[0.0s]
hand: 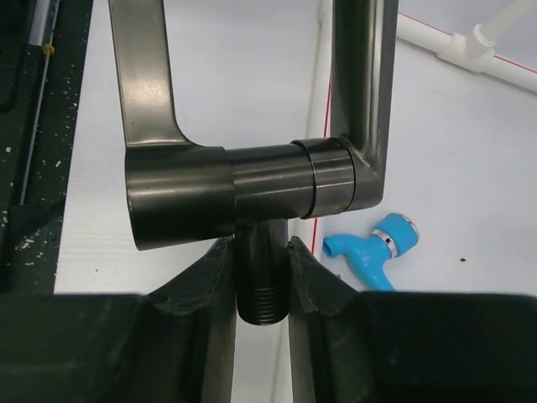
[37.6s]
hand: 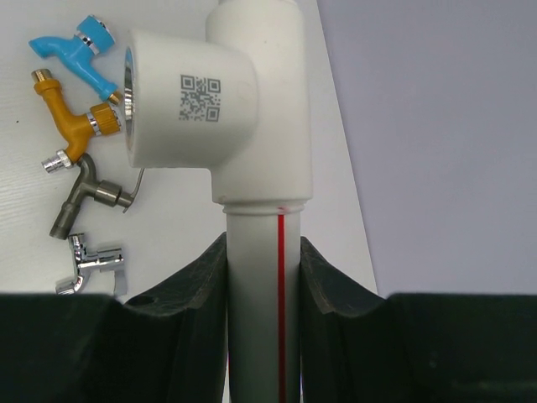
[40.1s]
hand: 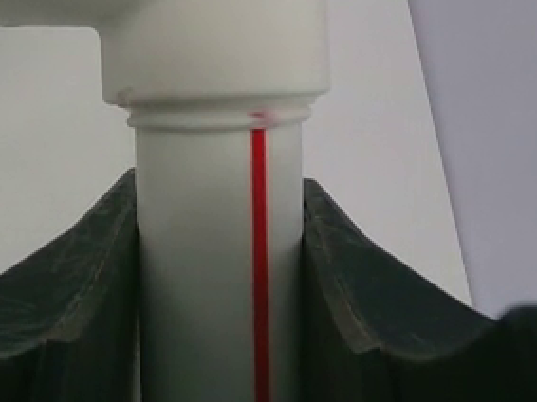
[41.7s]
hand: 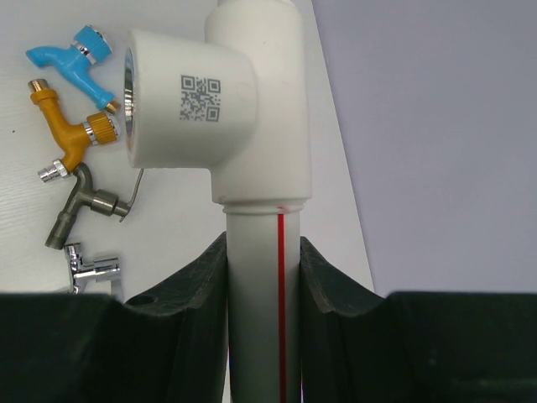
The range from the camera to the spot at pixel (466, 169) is 19.6 inches.
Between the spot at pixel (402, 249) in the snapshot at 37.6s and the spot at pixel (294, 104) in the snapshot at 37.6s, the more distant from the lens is the spot at pixel (402, 249) in the snapshot at 37.6s.
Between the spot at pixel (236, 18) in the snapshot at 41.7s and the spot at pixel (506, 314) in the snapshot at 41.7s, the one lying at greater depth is the spot at pixel (236, 18) in the snapshot at 41.7s.
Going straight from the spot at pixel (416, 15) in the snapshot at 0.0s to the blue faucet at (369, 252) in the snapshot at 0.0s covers 14.3 inches.
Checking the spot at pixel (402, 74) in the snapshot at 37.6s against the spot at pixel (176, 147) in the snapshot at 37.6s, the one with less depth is the spot at pixel (176, 147) in the snapshot at 37.6s.
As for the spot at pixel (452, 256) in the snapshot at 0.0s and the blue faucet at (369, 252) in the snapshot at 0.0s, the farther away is the spot at pixel (452, 256) in the snapshot at 0.0s.
